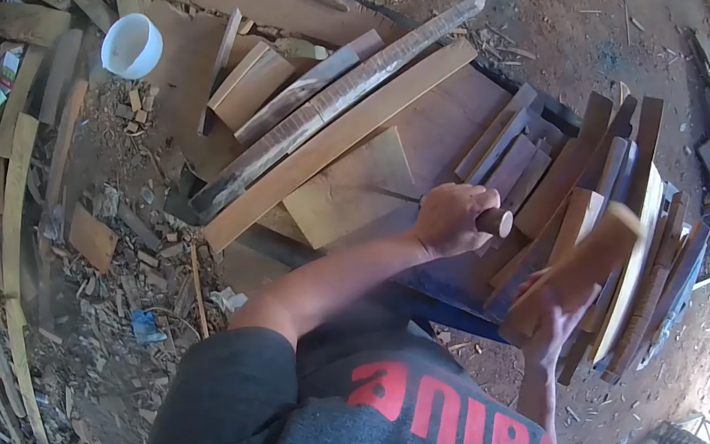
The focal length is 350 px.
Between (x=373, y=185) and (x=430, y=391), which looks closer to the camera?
(x=430, y=391)

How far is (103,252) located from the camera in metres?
1.235

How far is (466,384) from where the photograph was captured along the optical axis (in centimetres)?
26.6

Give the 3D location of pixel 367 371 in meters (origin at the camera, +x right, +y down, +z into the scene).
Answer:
(0.007, 0.110, 0.241)

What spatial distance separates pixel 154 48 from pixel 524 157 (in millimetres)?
709

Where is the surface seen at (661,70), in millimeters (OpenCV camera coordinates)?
(1698, -839, 1265)

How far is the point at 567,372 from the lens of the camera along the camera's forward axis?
1.924 ft

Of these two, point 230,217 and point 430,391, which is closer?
point 430,391

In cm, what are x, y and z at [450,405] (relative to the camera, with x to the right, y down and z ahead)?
(6.9, 14.1, 23.5)

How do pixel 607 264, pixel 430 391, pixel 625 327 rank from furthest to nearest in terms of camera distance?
pixel 625 327, pixel 607 264, pixel 430 391

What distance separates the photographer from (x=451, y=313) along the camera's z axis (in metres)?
0.642

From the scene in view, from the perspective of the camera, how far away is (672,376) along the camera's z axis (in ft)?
4.828

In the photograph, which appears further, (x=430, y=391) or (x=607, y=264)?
(x=607, y=264)

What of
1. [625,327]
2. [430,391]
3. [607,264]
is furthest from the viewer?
[625,327]

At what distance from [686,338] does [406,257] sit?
8.138 ft

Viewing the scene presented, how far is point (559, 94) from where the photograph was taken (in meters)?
1.260

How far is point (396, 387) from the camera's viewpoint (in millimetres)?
221

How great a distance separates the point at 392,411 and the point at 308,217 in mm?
411

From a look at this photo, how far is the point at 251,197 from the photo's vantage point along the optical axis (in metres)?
0.580

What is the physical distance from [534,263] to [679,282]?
1.338 ft

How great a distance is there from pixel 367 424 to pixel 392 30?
1.990 feet

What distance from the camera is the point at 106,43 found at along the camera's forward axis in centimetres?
47.3

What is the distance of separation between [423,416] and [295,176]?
17.17 inches
